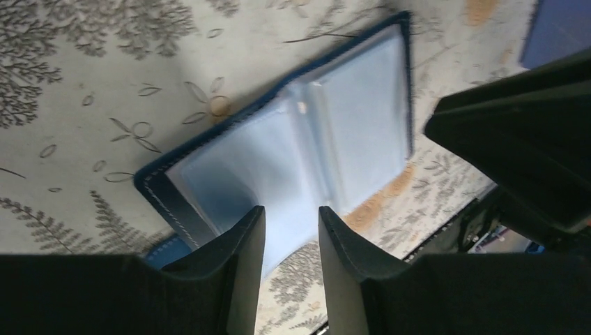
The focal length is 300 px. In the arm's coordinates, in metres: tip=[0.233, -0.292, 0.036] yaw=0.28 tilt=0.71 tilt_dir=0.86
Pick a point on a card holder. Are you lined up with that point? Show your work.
Card holder: pixel (309, 150)
Where the gripper would land if it went straight down: (277, 195)
Error right in the picture ≈ 0.020 m
Error up in the picture ≈ 0.021 m
Picture right, in the arm's axes = (cos(yaw), sin(yaw)) = (cos(0.28), sin(0.28)) = (0.961, 0.276)
Picture up, in the arm's axes = (-sin(yaw), cos(yaw)) = (-0.276, 0.961)
Move = error right × picture right + error up × picture up = 0.020 × (0.961, 0.276) + 0.021 × (-0.276, 0.961) = (0.013, 0.026) m
New position = tip + move = (0.233, -0.292) + (0.013, 0.026) = (0.246, -0.266) m
Length of the move = √(0.013² + 0.026²) = 0.029 m
Lined up (within 0.02 m)? 0.029 ≥ 0.02, so no
